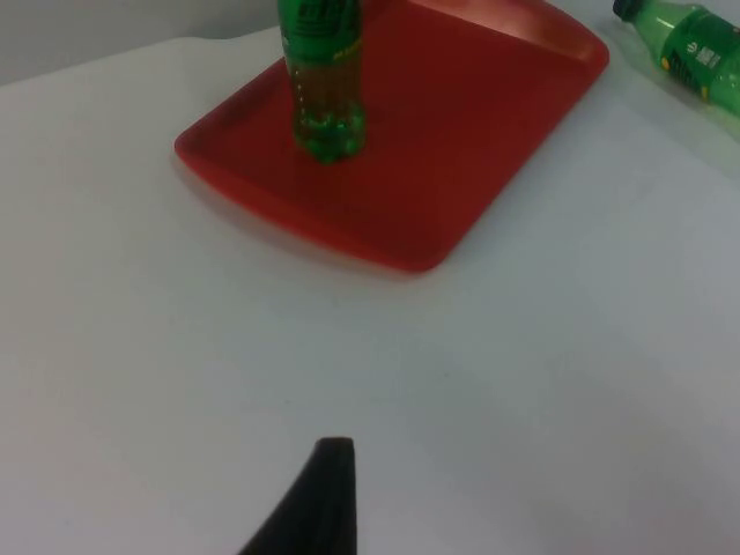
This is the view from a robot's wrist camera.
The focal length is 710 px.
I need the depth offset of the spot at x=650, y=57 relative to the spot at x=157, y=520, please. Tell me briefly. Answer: Around 29.8 cm deeper.
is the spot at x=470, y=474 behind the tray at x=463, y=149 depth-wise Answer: no
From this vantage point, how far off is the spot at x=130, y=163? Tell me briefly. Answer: 60.1 cm.
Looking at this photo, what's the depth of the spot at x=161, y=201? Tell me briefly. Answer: That's 57.0 cm.
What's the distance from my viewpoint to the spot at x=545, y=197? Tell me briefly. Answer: It's about 57.4 cm away.
